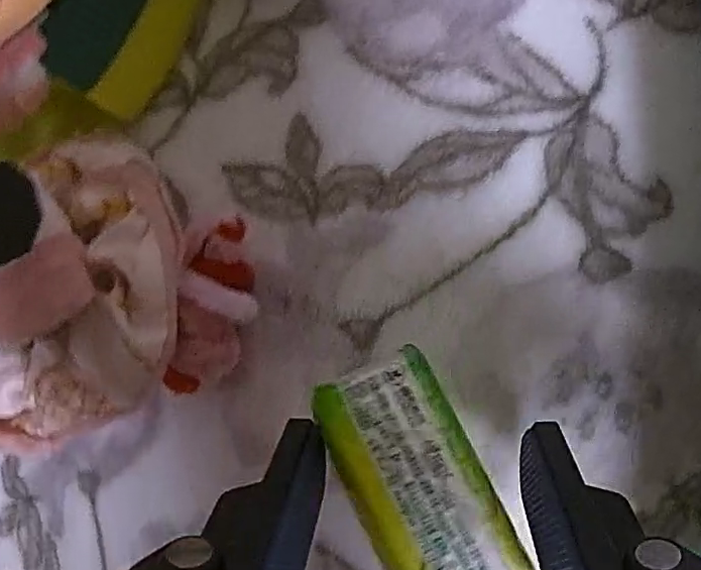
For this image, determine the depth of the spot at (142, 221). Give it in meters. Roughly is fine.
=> It's roughly 0.13 m from the lens.
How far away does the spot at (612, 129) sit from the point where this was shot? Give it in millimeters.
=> The depth is 136 mm.
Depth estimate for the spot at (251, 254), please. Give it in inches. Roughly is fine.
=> I'd estimate 6 in.
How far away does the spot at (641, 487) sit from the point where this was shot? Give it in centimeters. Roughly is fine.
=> About 13 cm.
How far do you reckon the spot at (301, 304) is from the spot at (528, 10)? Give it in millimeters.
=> 96 mm
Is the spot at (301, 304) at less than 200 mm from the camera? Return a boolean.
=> True
